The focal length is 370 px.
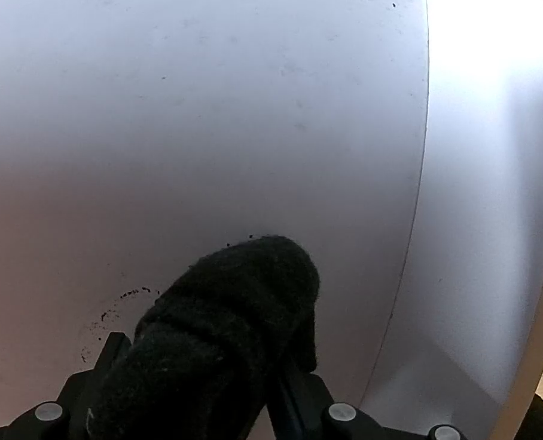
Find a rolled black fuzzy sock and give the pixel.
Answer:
(220, 347)

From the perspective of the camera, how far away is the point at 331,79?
124 mm

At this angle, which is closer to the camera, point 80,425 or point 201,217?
point 80,425

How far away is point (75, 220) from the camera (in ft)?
0.349

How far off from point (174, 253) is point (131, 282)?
17mm

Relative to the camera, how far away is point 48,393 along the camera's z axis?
0.103 metres

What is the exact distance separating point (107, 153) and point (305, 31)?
0.273ft

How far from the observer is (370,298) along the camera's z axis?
0.127m

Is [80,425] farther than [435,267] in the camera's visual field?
No

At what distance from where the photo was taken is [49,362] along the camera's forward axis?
104mm

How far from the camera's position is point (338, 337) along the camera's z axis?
125mm

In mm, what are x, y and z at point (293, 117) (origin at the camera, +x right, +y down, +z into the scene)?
(8, -34, 121)

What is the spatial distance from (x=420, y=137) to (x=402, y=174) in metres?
0.017

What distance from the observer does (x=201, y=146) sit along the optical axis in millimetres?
115

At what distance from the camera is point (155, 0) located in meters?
0.112

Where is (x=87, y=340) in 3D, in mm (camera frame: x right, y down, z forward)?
(-61, 41, 107)

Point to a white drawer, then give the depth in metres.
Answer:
(82, 97), 0.107 metres

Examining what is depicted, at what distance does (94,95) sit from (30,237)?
0.053 meters
